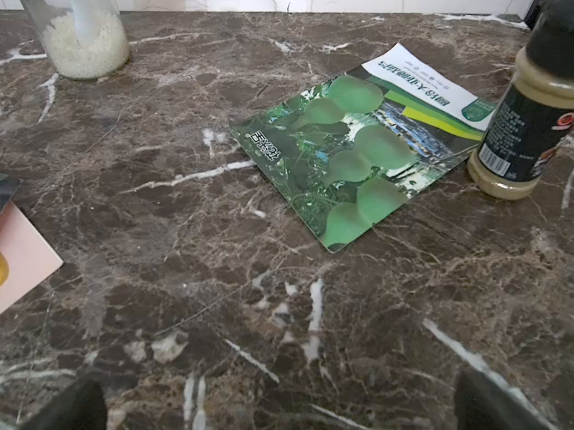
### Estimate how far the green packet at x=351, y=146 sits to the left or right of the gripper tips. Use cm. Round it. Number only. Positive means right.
+5

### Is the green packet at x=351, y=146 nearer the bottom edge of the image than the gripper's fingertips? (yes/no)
No.

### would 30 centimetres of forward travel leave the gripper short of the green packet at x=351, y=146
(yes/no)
No.

